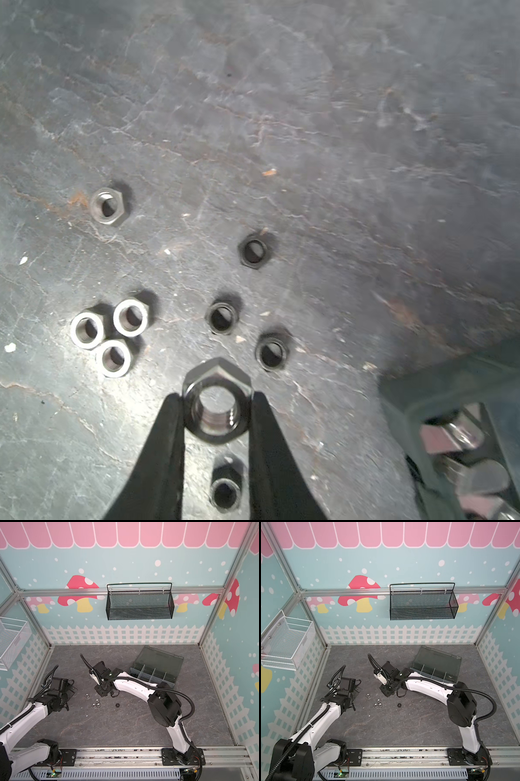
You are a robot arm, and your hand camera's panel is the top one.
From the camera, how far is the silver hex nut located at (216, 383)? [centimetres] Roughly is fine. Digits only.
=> 9
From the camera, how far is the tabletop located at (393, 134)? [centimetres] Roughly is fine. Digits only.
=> 22
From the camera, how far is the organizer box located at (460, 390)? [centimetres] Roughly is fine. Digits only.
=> 17
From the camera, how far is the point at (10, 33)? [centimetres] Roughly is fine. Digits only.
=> 19
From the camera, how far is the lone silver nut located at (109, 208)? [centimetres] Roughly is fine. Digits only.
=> 20
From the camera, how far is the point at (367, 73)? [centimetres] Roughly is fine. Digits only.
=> 22
